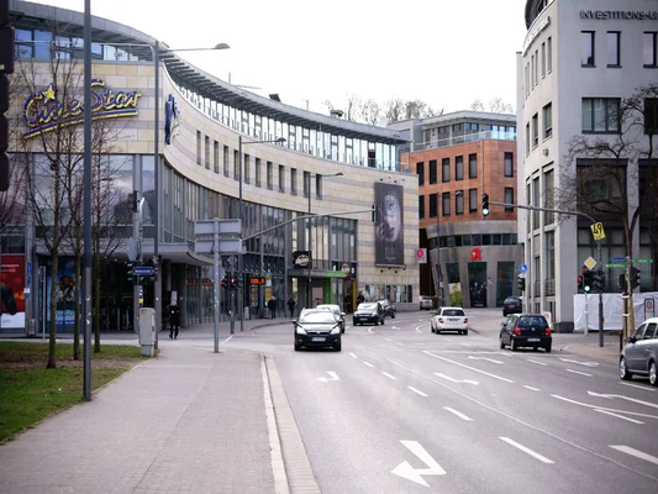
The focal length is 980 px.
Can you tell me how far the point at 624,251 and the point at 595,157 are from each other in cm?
773

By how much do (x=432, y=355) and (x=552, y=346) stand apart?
10.2m

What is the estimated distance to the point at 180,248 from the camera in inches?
1978

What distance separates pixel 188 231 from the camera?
62.3 metres

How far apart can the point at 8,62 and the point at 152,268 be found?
27.6m

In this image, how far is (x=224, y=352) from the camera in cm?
3502

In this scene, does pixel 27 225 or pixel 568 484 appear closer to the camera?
pixel 568 484

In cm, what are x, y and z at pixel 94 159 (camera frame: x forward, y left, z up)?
(3284, 787, 292)

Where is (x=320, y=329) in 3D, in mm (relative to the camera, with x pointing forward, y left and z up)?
(38186, 337, -3195)

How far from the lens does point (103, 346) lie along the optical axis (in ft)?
117

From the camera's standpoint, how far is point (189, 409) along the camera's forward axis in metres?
16.9

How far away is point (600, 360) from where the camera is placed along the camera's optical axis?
36.2 meters

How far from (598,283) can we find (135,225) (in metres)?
20.0

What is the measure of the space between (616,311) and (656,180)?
8.23 m

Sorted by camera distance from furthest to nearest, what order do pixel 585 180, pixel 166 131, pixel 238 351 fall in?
pixel 166 131, pixel 585 180, pixel 238 351

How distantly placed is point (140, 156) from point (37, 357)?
23.5 metres

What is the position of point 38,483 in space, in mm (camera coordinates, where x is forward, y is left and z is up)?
(9705, 2880, -2347)

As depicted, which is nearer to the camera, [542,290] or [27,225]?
[27,225]

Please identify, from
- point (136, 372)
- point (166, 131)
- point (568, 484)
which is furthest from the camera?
point (166, 131)

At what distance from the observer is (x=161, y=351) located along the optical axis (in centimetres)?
3495

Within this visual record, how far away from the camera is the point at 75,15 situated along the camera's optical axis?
5391 centimetres

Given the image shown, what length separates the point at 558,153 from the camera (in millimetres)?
56649

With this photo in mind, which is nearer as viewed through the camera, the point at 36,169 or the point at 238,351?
the point at 238,351
